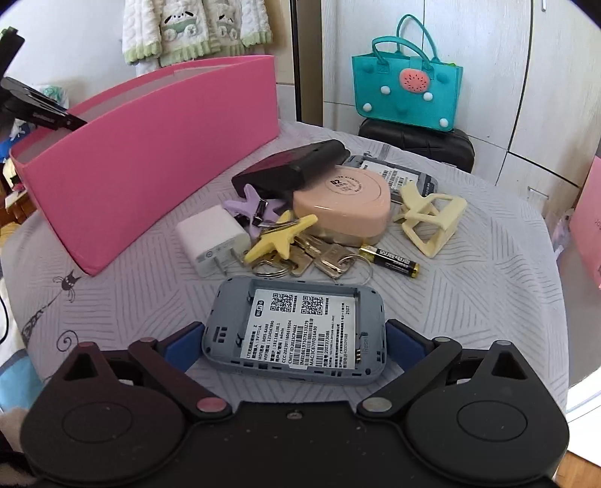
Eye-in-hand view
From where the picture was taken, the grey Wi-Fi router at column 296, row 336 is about 4.9 inches away.
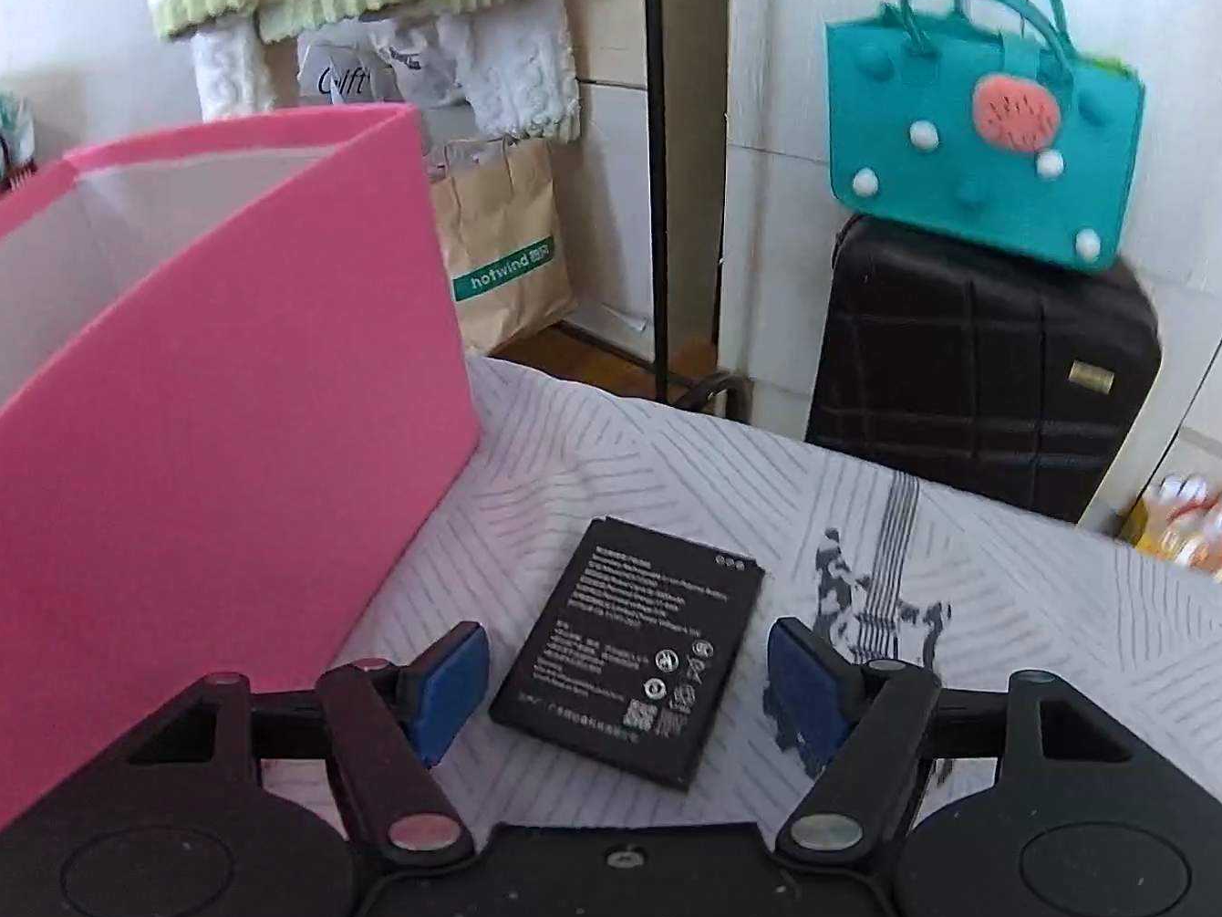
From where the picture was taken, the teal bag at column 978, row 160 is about 20.2 inches away.
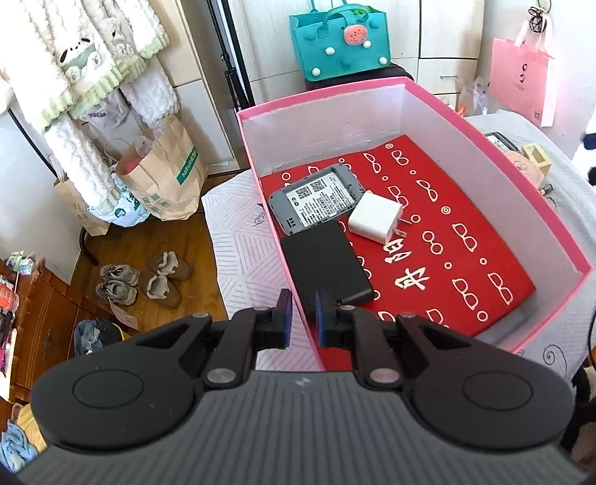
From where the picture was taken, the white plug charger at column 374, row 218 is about 10.1 inches away.
